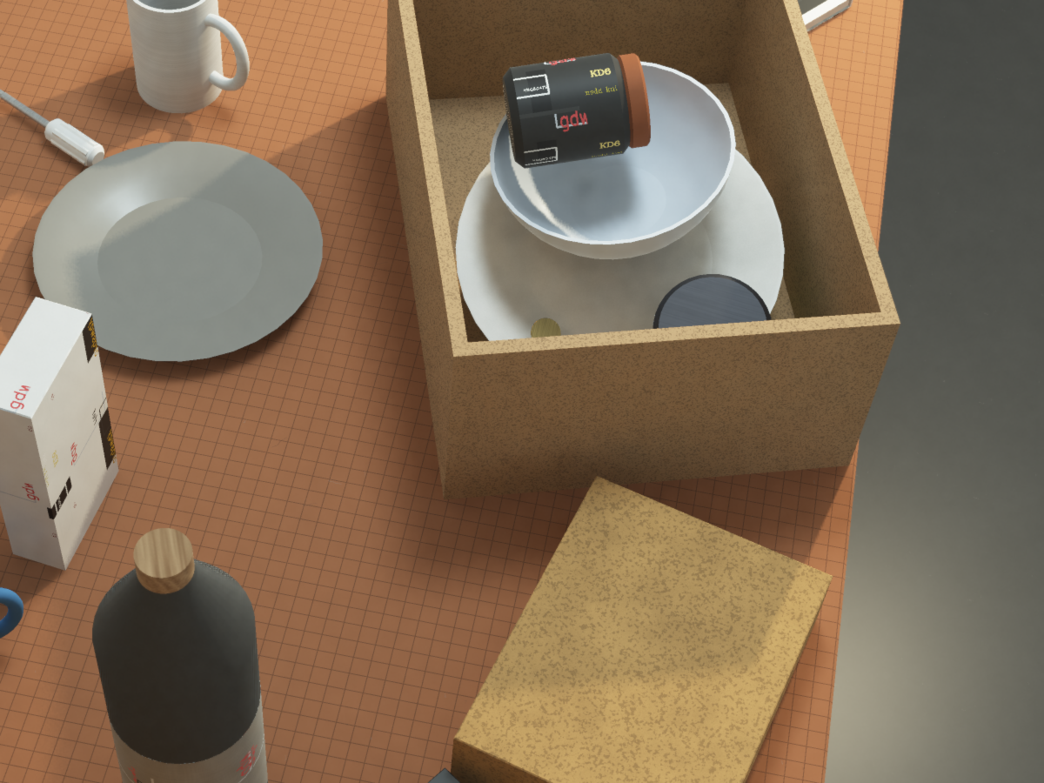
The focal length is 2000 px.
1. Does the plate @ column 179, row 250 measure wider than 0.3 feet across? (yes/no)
Yes.
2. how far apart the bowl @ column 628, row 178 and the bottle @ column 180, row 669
About 2.0 feet, straight-line.
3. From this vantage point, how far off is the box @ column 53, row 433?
It's roughly 4.2 feet from the lens.
